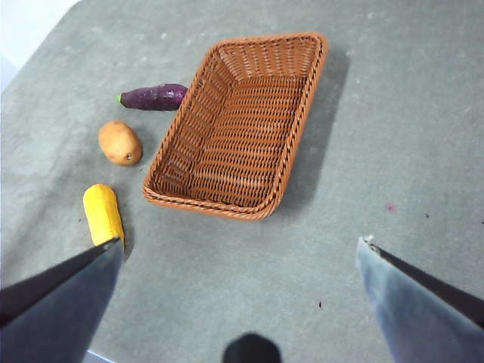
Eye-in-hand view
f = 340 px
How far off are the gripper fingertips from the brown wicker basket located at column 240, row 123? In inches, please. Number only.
15.5

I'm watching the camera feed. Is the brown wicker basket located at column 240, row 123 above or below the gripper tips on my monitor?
above

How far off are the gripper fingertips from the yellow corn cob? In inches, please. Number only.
15.9

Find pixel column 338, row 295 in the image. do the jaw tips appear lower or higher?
higher

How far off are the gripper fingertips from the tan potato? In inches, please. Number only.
17.5

